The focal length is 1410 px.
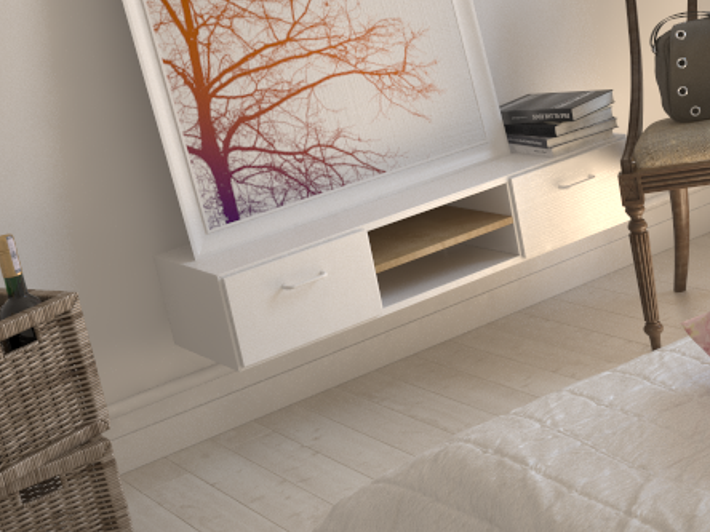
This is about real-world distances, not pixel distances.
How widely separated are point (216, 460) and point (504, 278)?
941mm

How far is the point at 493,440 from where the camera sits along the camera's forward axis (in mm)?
1619

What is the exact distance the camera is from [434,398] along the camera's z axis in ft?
10.5

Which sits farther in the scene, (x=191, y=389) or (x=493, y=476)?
(x=191, y=389)

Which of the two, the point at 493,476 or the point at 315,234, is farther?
the point at 315,234

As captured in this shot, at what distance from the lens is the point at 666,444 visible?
5.01ft

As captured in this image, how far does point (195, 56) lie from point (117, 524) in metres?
1.00

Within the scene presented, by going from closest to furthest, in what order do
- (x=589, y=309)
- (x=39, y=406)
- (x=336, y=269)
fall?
(x=39, y=406) < (x=336, y=269) < (x=589, y=309)

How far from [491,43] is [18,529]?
5.57 ft

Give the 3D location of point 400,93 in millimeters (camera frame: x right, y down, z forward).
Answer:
(106, -402, 3265)

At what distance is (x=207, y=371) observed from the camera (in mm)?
3235

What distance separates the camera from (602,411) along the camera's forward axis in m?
1.64

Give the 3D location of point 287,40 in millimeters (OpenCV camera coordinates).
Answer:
(-150, -500, 3123)

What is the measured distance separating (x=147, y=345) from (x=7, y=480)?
0.72 meters

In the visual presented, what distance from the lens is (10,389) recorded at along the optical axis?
2.51 meters

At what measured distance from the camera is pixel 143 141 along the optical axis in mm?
3100

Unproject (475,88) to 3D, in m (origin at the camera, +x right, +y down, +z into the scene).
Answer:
(0.29, -0.43, 3.36)

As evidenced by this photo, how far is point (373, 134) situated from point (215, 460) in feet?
2.65

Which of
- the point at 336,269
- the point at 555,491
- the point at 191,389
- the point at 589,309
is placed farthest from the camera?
the point at 589,309

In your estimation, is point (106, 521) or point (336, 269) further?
point (336, 269)

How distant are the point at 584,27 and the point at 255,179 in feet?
3.62

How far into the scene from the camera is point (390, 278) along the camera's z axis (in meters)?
3.29

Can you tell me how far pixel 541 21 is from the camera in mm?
3606
